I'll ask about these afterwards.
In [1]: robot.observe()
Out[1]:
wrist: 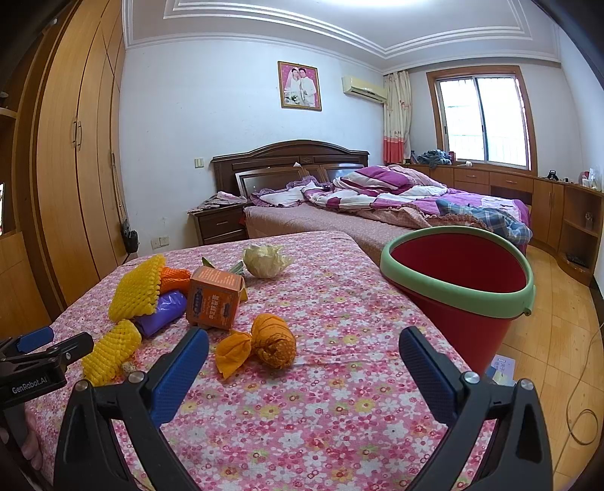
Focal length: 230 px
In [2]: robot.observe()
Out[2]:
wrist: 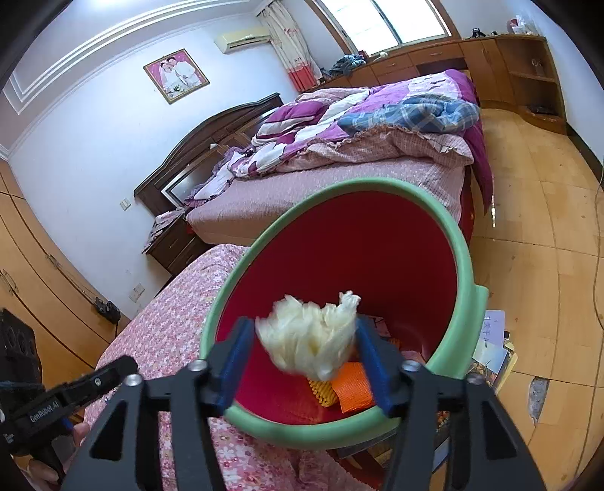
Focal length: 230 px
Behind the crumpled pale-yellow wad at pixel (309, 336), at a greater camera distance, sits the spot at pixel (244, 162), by 156 cm.
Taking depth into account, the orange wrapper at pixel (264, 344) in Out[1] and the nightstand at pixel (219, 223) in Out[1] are 183 cm apart.
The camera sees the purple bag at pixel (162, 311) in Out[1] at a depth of 22 cm.
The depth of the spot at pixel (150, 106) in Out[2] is 153 cm.
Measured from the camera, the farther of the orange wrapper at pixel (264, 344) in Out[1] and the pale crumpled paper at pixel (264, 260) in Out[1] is the pale crumpled paper.
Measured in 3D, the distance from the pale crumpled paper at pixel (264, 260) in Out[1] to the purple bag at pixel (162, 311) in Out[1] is 15 cm.
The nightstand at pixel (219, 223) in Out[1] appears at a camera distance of 182 cm.
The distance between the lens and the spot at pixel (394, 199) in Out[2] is 20 cm.
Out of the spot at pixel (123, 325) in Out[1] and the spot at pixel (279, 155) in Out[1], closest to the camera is the spot at pixel (123, 325) in Out[1].
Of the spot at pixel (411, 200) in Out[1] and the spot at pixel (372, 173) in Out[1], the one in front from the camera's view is the spot at pixel (411, 200) in Out[1].
